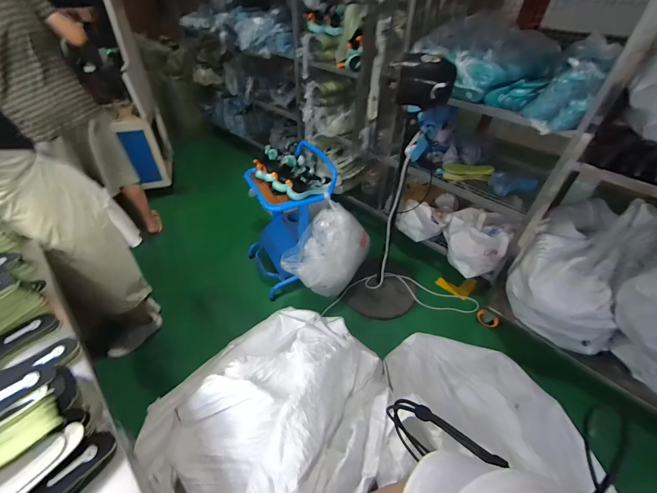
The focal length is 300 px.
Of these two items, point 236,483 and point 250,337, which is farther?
point 250,337

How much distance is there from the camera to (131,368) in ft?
4.11

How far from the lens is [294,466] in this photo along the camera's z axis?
51.8cm

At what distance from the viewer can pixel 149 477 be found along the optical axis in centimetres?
78.5

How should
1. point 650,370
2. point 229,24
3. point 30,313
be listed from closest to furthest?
point 30,313, point 650,370, point 229,24

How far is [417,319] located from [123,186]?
1.77 meters

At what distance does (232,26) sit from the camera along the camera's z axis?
1.93m

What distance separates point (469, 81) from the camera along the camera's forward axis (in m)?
1.17

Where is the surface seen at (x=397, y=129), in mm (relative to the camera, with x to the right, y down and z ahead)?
(354, -597, 1533)

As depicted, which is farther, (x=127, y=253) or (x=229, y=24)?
(x=229, y=24)

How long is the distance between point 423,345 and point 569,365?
0.66m

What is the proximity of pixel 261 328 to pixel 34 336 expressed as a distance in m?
0.62

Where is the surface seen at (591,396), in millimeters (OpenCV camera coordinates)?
(1079, 614, 1228)

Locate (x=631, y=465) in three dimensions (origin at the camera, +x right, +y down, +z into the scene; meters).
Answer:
(1.197, 0.865, 1.186)

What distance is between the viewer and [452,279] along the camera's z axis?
1656 mm

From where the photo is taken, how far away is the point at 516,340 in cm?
140.6

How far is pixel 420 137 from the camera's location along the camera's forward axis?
1063mm

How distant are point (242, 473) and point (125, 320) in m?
0.98

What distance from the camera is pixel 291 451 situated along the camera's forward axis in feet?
1.76

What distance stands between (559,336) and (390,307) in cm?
72.5

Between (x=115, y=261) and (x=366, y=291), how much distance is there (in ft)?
3.71

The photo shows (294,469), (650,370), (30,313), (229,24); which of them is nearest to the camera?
(294,469)
